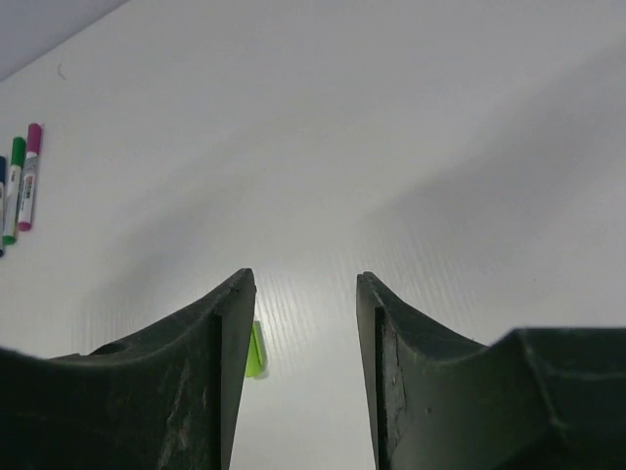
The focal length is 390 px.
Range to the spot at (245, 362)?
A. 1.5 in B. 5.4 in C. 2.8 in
B

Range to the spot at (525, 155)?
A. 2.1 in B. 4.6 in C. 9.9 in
C

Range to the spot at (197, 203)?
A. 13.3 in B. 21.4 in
A

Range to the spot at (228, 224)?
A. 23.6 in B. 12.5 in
B

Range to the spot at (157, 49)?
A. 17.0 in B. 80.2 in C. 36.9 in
A

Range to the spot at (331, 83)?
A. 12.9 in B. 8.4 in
A

